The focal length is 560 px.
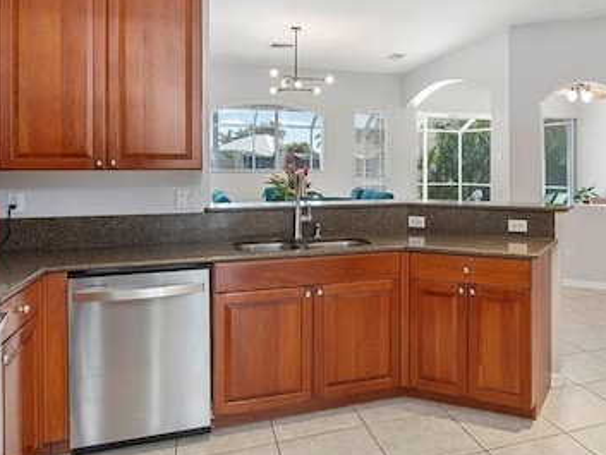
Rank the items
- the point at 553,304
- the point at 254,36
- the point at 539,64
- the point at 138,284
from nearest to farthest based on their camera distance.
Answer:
the point at 138,284 < the point at 553,304 < the point at 539,64 < the point at 254,36

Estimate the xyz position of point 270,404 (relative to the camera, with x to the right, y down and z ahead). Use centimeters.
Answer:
(-15, 90, 299)

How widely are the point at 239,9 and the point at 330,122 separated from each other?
11.7ft

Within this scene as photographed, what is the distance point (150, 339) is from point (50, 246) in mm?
884

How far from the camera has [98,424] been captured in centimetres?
278

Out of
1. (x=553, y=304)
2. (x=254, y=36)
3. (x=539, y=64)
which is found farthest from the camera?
(x=254, y=36)

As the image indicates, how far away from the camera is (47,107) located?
2.90 metres

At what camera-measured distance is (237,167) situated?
9.10 meters

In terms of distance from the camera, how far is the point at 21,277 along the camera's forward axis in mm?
2479

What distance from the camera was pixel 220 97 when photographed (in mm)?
8803

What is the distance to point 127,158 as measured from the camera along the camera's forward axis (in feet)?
9.86

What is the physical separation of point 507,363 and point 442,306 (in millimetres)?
440

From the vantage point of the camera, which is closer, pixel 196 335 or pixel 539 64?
pixel 196 335

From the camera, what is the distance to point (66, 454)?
281 centimetres

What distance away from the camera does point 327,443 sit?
2.77 metres

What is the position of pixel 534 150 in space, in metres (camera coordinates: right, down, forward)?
(2.54, -0.84, 5.74)

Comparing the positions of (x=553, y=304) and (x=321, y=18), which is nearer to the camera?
(x=553, y=304)

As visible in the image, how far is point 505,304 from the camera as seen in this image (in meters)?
2.75

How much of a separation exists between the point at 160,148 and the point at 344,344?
4.64 feet

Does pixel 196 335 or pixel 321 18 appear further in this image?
pixel 321 18

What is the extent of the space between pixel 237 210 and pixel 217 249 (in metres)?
0.43

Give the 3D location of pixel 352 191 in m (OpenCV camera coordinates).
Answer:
(0.84, -0.60, 9.04)

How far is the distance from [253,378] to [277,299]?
0.41m
